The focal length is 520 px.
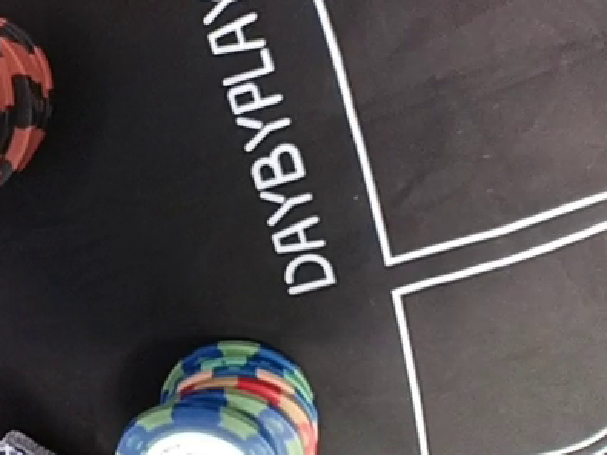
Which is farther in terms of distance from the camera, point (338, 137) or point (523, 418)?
point (523, 418)

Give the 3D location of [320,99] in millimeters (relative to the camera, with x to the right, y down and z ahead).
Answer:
(4, -28, 111)

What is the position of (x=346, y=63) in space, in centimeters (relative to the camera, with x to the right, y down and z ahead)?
(1.0, -3.5, 11.0)

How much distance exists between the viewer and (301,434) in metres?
0.117

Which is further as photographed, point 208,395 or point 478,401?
point 478,401

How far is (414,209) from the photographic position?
119 millimetres

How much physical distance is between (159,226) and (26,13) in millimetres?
59

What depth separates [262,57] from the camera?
10.8 cm

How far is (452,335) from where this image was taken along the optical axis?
12.8 cm

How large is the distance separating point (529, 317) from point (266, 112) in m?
0.084

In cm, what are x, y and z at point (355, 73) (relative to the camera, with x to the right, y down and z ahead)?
(1.2, -3.3, 11.0)

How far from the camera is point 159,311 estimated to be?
0.122 meters

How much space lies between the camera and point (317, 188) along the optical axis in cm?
11.7

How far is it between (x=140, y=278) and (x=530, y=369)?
0.106m

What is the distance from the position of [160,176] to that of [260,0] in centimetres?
4.5

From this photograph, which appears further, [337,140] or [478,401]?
[478,401]

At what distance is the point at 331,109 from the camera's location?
4.42 inches

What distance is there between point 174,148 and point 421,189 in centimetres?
5.6

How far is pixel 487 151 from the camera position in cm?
11.7

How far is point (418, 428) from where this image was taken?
0.135m

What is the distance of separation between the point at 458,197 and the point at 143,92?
0.246 ft
